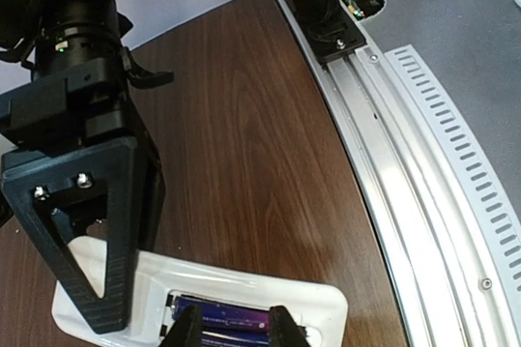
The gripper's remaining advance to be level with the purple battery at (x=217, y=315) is 1.4cm.
